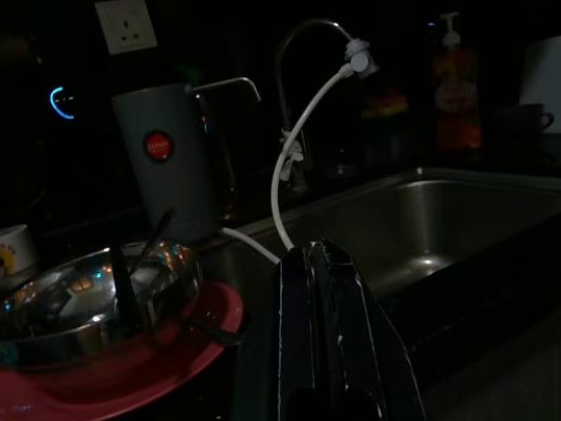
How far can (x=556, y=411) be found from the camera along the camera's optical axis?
1.512 feet

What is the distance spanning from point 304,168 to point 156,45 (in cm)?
34.0

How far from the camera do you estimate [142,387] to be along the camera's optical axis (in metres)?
0.313

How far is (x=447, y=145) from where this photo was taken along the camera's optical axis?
89.0cm

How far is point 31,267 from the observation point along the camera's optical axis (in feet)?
2.104

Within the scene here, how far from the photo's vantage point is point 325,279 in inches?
3.31

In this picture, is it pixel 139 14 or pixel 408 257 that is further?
pixel 408 257

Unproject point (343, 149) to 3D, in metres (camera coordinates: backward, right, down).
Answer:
(-0.937, 0.140, -0.136)

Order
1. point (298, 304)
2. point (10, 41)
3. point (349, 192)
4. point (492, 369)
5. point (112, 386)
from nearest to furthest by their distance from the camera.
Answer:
point (298, 304) < point (112, 386) < point (492, 369) < point (10, 41) < point (349, 192)

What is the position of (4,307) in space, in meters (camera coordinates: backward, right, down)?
(-0.349, -0.229, 0.081)

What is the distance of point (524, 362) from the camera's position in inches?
16.42

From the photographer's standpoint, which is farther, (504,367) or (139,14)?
(139,14)

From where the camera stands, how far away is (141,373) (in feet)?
1.034

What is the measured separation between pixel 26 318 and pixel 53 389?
0.075 metres

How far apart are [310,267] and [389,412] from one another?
1.45 inches

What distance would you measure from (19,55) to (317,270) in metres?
0.745

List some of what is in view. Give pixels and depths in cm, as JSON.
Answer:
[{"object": "steel bowl", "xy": [90, 299], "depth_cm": 38.9}]

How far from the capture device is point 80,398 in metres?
0.310
